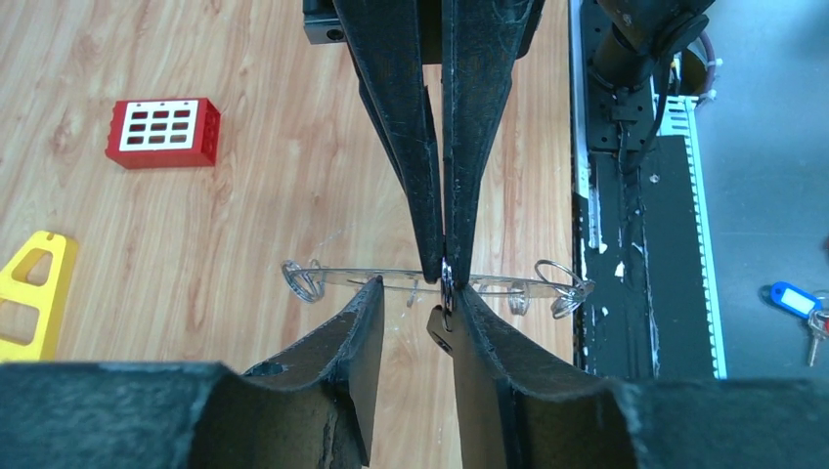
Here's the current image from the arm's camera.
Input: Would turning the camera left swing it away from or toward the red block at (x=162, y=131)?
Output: toward
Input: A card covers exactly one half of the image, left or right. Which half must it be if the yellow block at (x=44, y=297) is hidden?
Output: left
